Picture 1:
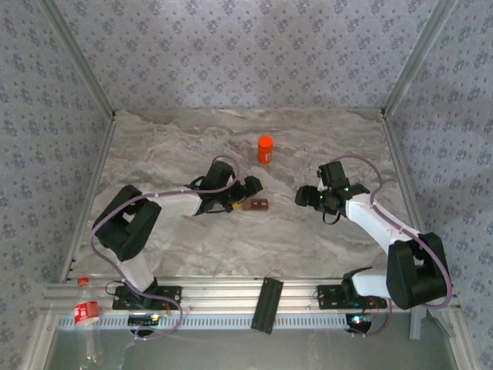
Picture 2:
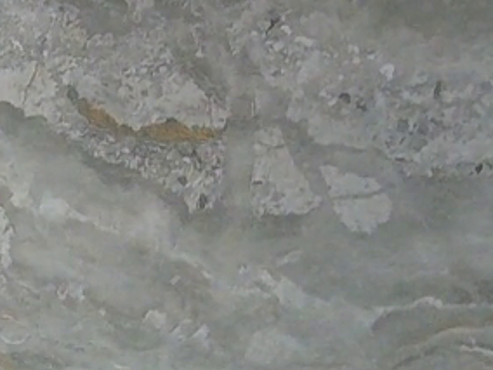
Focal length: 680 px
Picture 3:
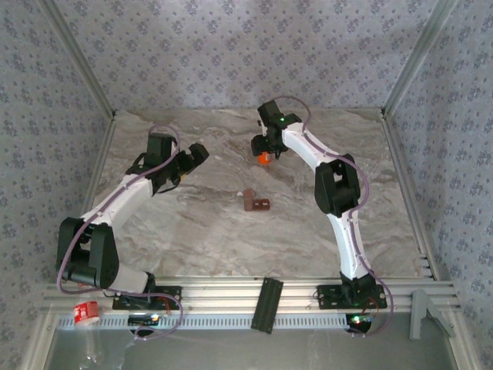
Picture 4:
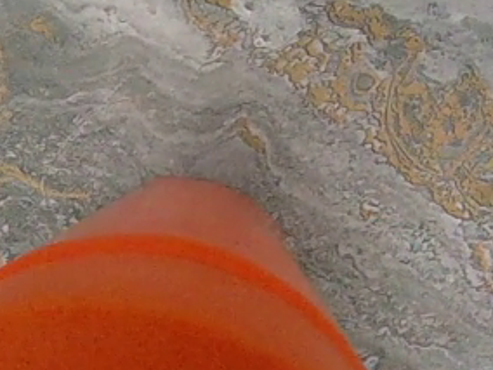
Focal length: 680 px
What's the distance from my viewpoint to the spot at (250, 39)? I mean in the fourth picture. 6.0 inches.
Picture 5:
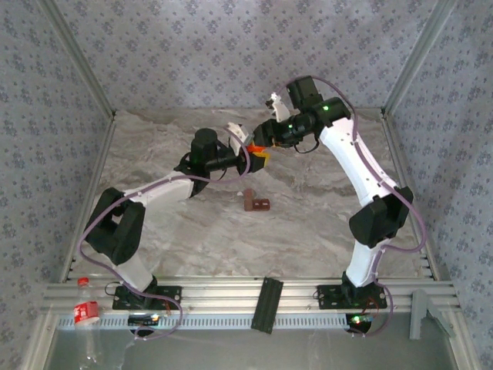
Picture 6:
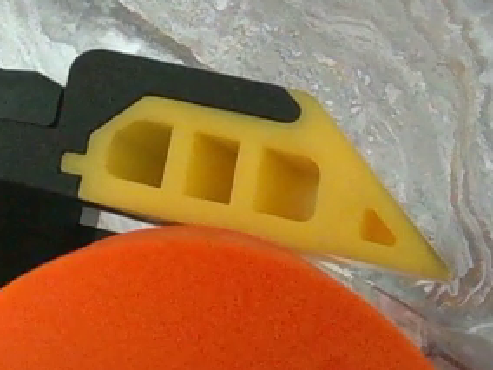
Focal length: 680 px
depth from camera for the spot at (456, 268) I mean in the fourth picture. 6.2 inches.
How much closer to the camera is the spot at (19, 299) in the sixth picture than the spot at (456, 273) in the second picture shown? 3.9 inches.
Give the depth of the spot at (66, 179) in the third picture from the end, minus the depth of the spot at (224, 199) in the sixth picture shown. 1.4 inches.
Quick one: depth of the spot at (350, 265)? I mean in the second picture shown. 5.9 inches.
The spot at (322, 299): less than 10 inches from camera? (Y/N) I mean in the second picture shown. Y.
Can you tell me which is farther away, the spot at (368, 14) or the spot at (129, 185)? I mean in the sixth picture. The spot at (368, 14).
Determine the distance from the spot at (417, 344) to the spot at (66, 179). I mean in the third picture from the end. 3.4 inches.
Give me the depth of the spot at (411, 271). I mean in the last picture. 4.4 inches.
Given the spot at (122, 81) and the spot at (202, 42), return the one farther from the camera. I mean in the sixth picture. The spot at (202, 42).
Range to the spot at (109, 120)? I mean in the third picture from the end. 6.0 inches.
